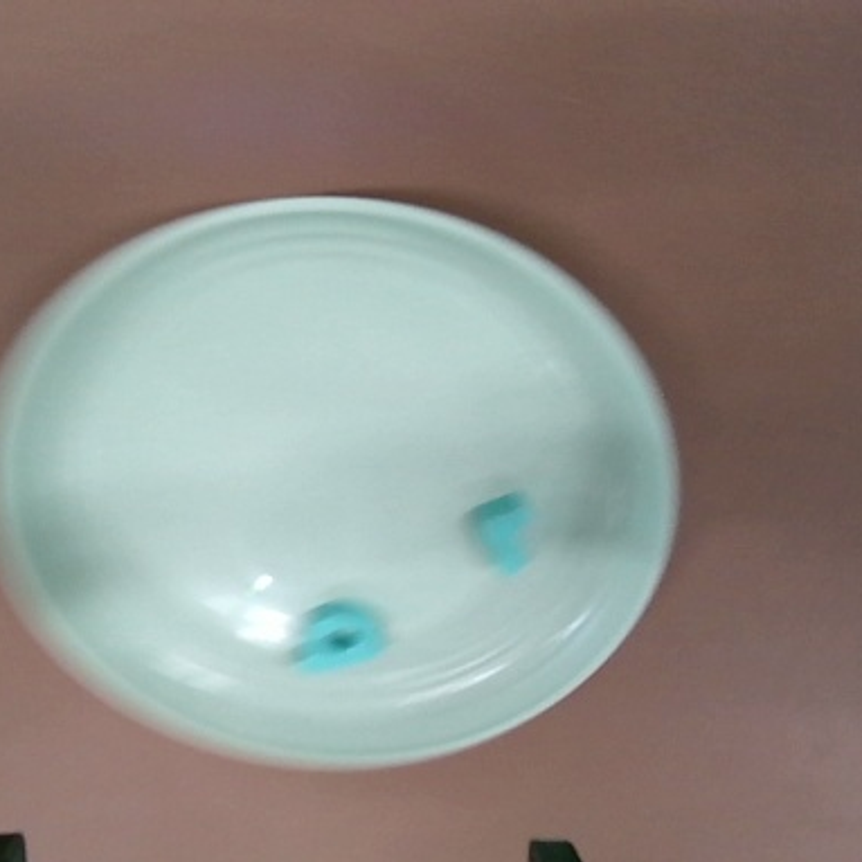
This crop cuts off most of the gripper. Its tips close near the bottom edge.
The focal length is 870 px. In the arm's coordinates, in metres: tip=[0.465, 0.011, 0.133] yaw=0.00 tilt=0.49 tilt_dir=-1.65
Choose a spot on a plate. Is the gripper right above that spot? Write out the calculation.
Plate: pixel (329, 467)
Spot straight below the gripper: (321, 488)
Error right in the picture ≈ 0.003 m
Error up in the picture ≈ 0.007 m
Picture right, in the arm's axes = (cos(yaw), sin(yaw)) = (cos(0.00), sin(0.00)) = (1.000, 0.000)
Picture up, in the arm's axes = (-sin(yaw), cos(yaw)) = (0.000, 1.000)
Move = error right * picture right + error up * picture up = 0.003 * (1.000, 0.000) + 0.007 * (0.000, 1.000) = (0.003, 0.007) m
Goal = tip + move = (0.465, 0.011) + (0.003, 0.007) = (0.468, 0.018) m
Length of the move = sqrt(0.003^2 + 0.007^2) = 0.008 m
Lined up (within 0.02 m)? 0.008 < 0.02, so yes
